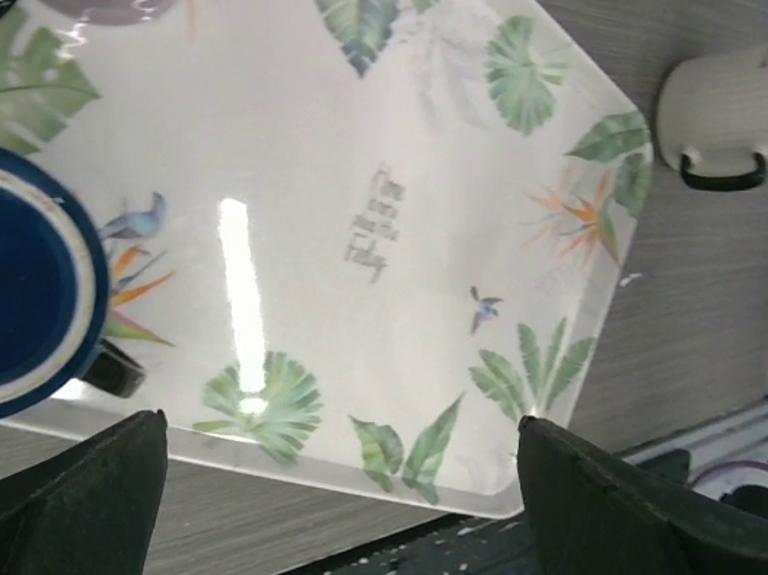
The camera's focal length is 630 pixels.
> If a printed copy of the photo were rotated by 180 degrees once, where would the white mug be, right or left?
left
> Would a gripper starting at the right edge of the image have less or more risk of hitting the white mug than one at the left edge?
more
